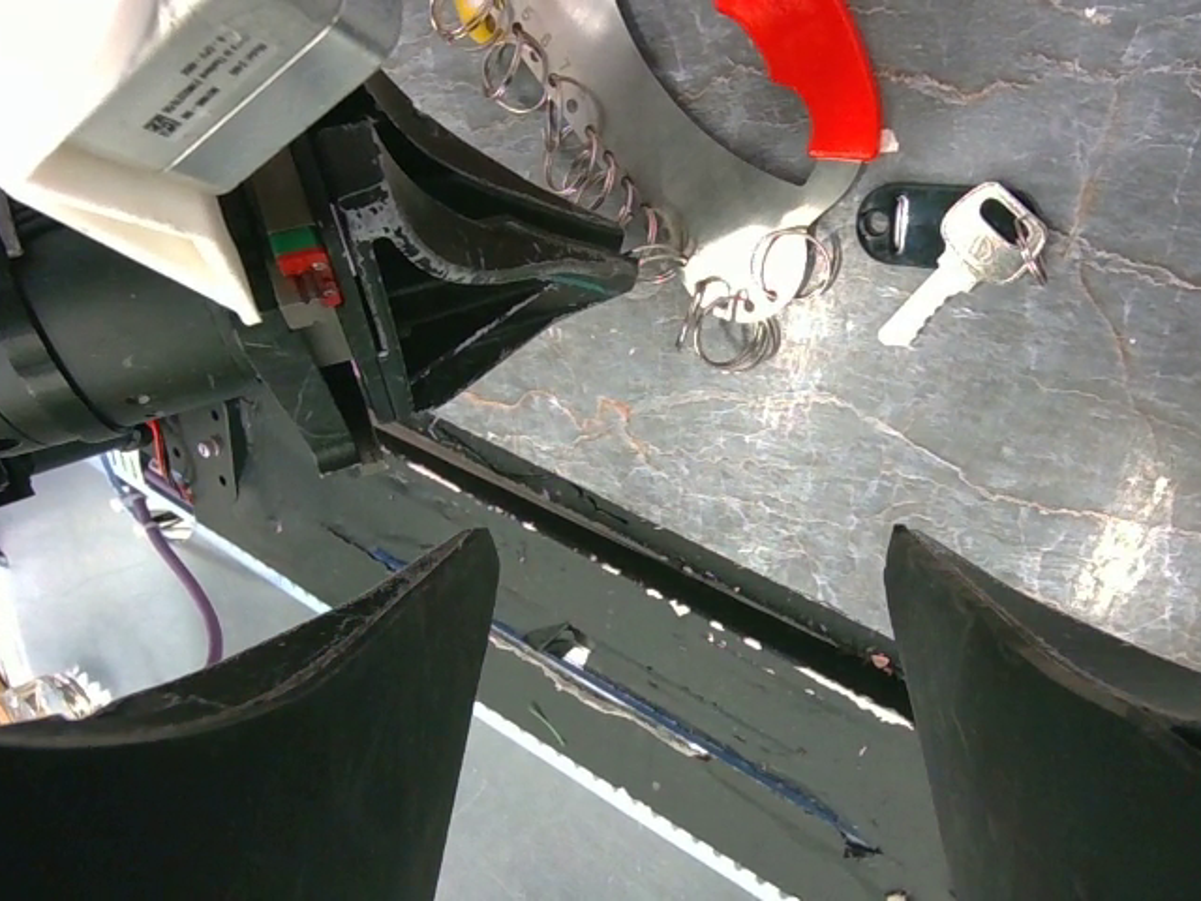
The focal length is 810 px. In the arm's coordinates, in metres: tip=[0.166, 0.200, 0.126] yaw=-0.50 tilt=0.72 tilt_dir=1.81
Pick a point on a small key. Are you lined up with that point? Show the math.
Small key: pixel (993, 233)
Spot straight below the gripper: (886, 388)
Offset right in the image ~ 0.027 m
Offset up in the image ~ 0.047 m
Image right, in the arm's axes = (cos(yaw), sin(yaw)) = (cos(-0.50), sin(-0.50)) = (0.878, -0.479)
Image up, in the arm's axes = (-sin(yaw), cos(yaw)) = (0.479, 0.878)
Move = offset right * image right + offset up * image up = 0.027 * (0.878, -0.479) + 0.047 * (0.479, 0.878) = (0.046, 0.028) m
New position = tip + move = (0.166, 0.200) + (0.046, 0.028) = (0.212, 0.228) m
Distance to move = sqrt(0.046**2 + 0.028**2) = 0.054 m
Lined up (within 0.02 m)? 0.054 >= 0.02, so no
